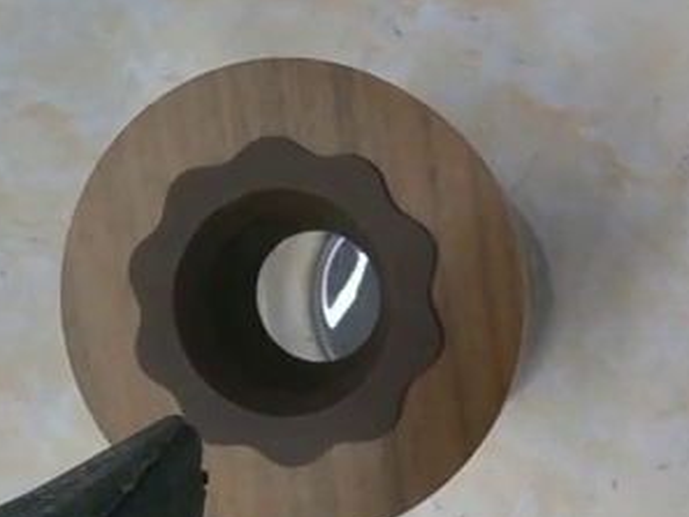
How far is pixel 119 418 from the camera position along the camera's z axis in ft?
0.73

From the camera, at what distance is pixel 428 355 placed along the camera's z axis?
20.1cm

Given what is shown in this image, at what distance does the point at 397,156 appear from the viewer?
0.665 ft

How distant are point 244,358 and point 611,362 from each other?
0.15 metres

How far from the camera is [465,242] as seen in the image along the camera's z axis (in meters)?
0.20

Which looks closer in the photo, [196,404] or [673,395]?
[196,404]

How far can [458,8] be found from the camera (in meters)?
0.34

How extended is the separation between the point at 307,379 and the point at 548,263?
0.14 m

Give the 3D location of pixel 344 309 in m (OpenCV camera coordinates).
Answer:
(0.001, 0.018, 0.356)

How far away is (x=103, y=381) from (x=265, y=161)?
5.9 cm

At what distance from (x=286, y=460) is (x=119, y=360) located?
0.137 feet

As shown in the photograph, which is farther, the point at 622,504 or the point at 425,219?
the point at 622,504

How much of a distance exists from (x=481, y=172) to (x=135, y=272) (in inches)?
2.98

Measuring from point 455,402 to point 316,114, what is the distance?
0.06m

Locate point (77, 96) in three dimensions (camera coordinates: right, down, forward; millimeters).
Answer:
(-95, -59, 387)

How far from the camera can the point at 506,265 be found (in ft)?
0.65

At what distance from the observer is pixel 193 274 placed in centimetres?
22.1

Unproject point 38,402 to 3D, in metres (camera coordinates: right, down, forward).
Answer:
(-0.112, 0.054, 0.393)

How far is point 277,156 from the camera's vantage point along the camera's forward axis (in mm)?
209

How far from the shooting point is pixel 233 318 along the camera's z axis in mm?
231
